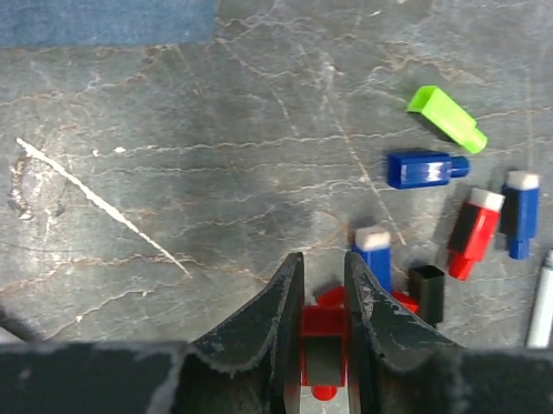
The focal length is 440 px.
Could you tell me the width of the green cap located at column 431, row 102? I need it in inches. 0.4
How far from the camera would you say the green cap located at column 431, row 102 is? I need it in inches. 6.4
